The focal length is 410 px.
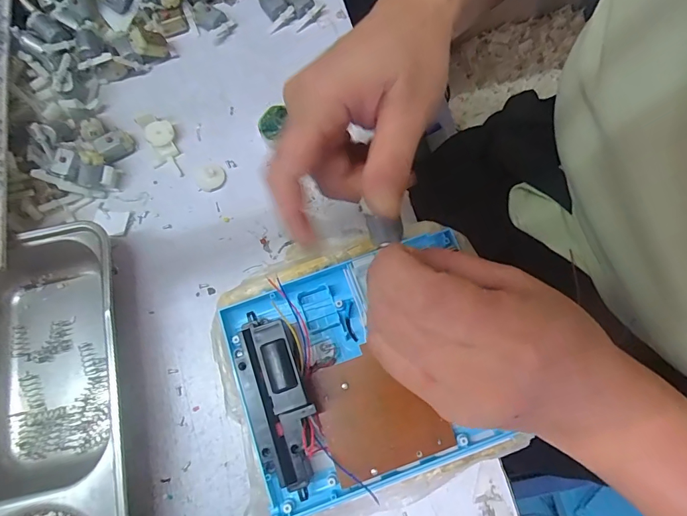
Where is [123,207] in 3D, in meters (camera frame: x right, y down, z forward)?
(-0.177, -0.040, 0.332)

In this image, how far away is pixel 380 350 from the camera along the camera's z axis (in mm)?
187

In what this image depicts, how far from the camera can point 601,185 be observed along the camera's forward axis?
23.4cm

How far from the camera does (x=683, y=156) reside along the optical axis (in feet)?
0.624

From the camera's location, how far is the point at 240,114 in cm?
35.4

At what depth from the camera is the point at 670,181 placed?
19.6 centimetres

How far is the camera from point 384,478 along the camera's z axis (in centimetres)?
24.0

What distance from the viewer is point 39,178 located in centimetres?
31.6

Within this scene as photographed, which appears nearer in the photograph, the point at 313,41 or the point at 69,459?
the point at 69,459

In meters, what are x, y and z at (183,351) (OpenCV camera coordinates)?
(-0.117, 0.069, 0.300)

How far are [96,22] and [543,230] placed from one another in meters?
0.431

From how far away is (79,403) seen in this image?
28.6 centimetres

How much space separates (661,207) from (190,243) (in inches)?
11.86

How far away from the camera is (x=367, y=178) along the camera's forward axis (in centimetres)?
17.9

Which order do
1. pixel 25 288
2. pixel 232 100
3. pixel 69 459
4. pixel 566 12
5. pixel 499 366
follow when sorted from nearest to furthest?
pixel 499 366
pixel 69 459
pixel 25 288
pixel 232 100
pixel 566 12

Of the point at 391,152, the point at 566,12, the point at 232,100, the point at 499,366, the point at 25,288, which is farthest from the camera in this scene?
the point at 566,12

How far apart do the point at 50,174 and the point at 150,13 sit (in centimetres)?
16.9

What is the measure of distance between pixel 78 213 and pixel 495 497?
1.228 feet

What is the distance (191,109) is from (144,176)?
71mm

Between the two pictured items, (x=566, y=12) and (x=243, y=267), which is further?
(x=566, y=12)

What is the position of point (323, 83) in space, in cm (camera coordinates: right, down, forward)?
(-0.9, -7.8, 18.5)

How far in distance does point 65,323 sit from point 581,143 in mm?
369
